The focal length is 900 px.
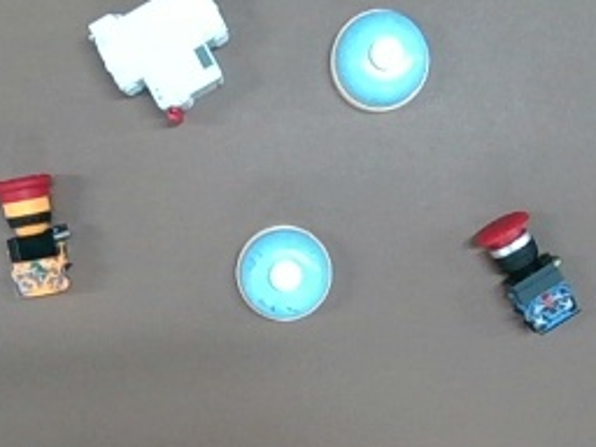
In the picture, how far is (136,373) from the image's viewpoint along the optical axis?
0.618m

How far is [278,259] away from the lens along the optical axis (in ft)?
1.920

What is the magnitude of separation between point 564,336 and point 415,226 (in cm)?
13.1

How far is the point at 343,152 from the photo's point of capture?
619 mm

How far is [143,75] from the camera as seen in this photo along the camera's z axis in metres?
0.580

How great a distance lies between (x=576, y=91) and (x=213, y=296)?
11.08 inches

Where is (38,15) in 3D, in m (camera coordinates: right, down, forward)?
(-0.168, -0.133, 0.610)

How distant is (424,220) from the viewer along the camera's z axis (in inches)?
24.49

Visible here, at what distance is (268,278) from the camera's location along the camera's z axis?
58.4 centimetres

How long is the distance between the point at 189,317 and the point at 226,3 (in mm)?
209

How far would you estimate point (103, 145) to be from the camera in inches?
24.16

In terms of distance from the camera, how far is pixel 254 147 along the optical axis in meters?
0.617

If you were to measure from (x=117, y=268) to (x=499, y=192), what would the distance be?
265 millimetres

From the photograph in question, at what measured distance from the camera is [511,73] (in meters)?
0.621

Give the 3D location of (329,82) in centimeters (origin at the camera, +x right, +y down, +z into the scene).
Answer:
(2.1, -9.2, 61.8)

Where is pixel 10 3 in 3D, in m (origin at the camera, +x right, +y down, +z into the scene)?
(-0.186, -0.140, 0.609)

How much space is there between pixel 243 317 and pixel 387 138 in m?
0.156

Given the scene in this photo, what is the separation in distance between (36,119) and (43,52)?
4.4 centimetres
